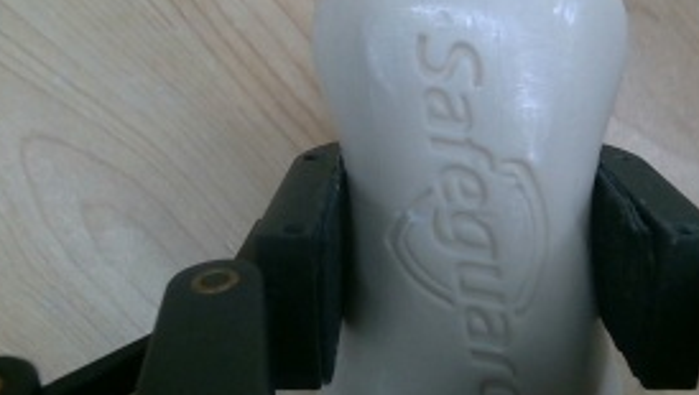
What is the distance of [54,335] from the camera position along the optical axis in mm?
146

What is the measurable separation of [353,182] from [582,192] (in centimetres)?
3.5

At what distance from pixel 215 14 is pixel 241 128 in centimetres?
2.8

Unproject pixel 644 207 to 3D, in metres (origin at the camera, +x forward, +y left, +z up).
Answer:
(0.073, -0.041, -0.002)

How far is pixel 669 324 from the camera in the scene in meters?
0.069

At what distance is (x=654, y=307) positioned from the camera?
0.069 metres

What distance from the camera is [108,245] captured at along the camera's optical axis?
0.142 metres

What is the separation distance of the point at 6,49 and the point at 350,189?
103 millimetres

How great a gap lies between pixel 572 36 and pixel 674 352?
4.5 cm

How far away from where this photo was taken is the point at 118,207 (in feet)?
0.461

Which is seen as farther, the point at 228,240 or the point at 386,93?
the point at 228,240

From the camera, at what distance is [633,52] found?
12.0 cm

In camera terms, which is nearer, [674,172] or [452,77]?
[452,77]

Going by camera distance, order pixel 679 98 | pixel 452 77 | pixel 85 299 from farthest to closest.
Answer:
1. pixel 85 299
2. pixel 679 98
3. pixel 452 77

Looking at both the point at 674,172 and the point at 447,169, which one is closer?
the point at 447,169

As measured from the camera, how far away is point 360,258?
86mm

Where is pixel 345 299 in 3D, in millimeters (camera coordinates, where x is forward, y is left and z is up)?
(90, 0, -16)

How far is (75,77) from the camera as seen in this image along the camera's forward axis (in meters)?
0.139

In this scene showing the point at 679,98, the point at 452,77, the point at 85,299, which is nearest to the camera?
the point at 452,77

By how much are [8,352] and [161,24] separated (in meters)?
0.088

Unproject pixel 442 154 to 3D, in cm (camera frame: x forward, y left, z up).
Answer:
(7.6, -1.3, 0.6)

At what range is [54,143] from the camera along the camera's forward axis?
14.1cm
